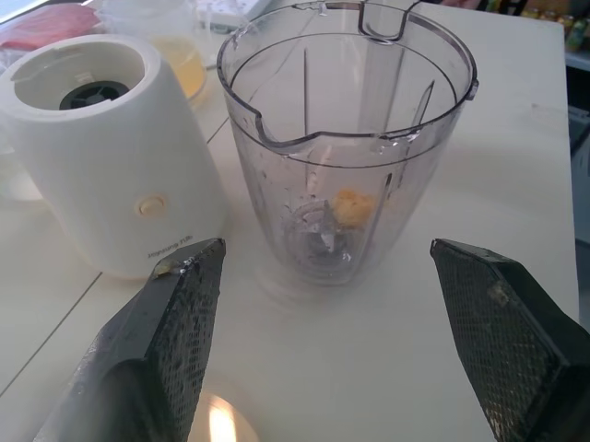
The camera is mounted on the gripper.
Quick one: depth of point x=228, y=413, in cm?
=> 22.9 centimetres
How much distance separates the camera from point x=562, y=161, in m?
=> 0.380 metres
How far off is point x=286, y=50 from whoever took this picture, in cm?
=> 22.2 centimetres
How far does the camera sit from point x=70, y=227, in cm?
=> 25.5 centimetres
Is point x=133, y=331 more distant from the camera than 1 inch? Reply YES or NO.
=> YES
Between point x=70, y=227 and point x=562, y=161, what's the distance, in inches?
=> 18.5 inches
